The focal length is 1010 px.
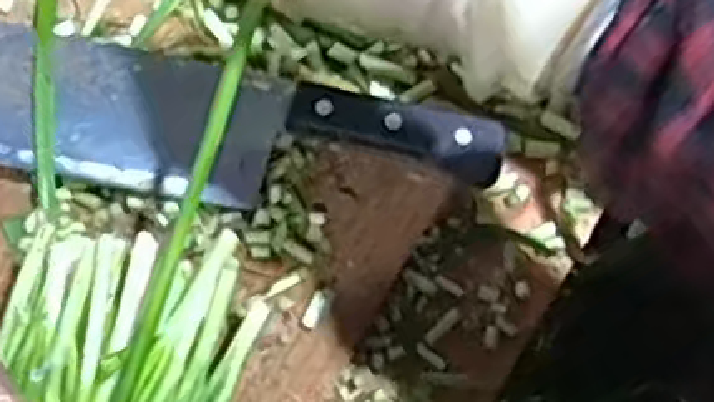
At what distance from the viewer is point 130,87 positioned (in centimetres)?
47.1

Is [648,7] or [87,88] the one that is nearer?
[648,7]

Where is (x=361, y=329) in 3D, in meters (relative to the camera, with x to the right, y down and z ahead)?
(0.002, 0.056, 0.442)

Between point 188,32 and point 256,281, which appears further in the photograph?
point 188,32

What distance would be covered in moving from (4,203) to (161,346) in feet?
0.449

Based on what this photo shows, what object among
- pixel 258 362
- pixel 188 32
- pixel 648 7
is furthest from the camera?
pixel 188 32

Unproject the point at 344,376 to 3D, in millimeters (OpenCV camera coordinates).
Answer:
(-5, 76, 439)

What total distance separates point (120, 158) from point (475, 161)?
160 millimetres

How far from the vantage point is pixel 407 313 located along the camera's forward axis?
1.467ft

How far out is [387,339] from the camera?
442mm

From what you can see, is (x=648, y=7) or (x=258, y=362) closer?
(x=648, y=7)

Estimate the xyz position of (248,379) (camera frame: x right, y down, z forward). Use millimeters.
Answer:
(-47, 77, 433)

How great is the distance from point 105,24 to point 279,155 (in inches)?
4.35

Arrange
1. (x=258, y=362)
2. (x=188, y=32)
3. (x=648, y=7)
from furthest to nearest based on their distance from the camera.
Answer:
(x=188, y=32)
(x=258, y=362)
(x=648, y=7)

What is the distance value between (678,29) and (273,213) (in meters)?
0.237

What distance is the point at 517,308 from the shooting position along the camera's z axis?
1.471ft

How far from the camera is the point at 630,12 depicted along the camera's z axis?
266 millimetres

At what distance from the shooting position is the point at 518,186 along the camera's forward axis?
46.2 centimetres

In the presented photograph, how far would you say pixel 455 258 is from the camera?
0.455 metres

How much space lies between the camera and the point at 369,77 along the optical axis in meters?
0.485

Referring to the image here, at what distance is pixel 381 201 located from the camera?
456 millimetres

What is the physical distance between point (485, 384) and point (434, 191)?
0.294ft

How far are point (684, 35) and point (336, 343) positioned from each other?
228 millimetres
